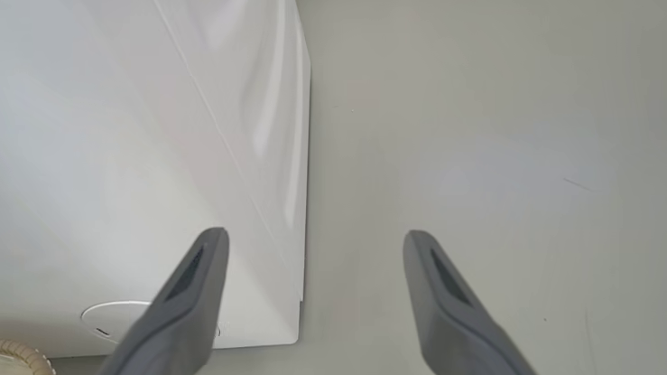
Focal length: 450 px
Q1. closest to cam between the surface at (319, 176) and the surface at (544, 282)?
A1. The surface at (544, 282) is closer to the camera.

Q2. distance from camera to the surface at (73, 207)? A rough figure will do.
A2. Somewhere near 8 inches.

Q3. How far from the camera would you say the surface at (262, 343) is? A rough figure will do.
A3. It's roughly 13 inches from the lens.

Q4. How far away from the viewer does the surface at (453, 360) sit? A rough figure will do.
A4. I'd estimate 3 inches.

